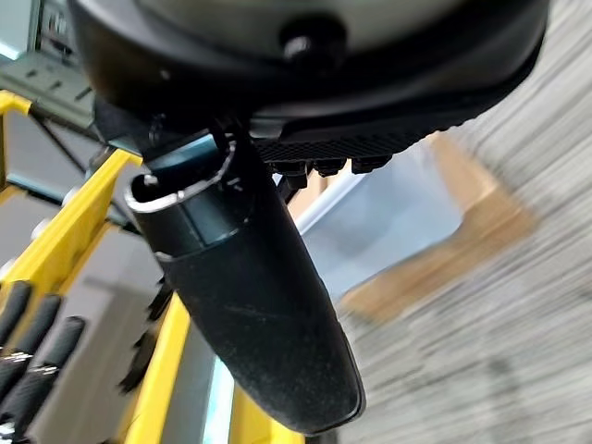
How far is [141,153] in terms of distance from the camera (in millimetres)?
60

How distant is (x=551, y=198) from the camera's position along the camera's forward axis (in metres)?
0.618

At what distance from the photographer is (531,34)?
47mm

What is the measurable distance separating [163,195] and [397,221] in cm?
52.5

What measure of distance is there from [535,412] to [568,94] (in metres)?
0.719

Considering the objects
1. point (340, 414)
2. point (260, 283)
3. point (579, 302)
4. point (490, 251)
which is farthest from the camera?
point (490, 251)

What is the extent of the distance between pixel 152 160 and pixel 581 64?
102.4 cm

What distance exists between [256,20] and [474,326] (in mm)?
787

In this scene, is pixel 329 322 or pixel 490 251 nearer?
pixel 329 322

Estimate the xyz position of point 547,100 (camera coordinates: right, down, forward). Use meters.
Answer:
(0.642, -0.334, 0.712)

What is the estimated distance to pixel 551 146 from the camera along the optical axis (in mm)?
661

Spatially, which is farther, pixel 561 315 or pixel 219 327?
pixel 561 315

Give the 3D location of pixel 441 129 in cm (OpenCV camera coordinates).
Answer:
(3.6, -2.5, 7.0)

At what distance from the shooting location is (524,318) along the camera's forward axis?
574 millimetres

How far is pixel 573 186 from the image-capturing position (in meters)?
0.588

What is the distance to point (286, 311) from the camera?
0.232ft

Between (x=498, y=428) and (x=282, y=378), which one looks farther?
(x=498, y=428)

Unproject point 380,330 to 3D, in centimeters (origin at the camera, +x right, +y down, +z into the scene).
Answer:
(27.0, 32.1, 89.6)

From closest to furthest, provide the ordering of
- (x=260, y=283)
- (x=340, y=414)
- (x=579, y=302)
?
1. (x=260, y=283)
2. (x=340, y=414)
3. (x=579, y=302)

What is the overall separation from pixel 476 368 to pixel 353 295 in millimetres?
309

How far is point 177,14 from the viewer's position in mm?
45

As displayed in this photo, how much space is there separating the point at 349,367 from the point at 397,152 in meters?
0.069

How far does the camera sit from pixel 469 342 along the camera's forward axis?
65.1 centimetres
